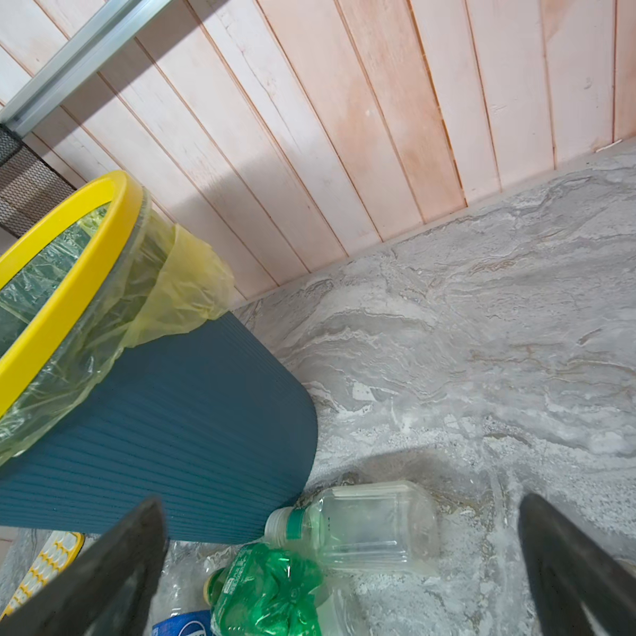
How far ahead, along the approach direction, is the bin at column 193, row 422 from the gripper fingers, in centimetres? Answer: approx. 14.4 centimeters
Find the left/right offset of the bin relative to the tips of the gripper. Measure in centimetres. Answer: left 10.7 centimeters
